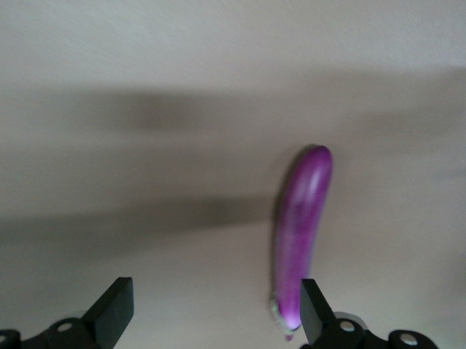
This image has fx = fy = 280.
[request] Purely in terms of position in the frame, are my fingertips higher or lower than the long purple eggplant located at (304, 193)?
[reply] lower
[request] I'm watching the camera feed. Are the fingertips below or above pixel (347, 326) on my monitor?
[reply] above
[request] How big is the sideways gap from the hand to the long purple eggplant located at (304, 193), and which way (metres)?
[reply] 0.073 metres right
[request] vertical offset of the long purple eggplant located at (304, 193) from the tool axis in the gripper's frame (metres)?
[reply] 0.040 metres up
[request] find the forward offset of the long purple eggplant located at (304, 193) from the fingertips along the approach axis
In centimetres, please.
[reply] 9.7 centimetres
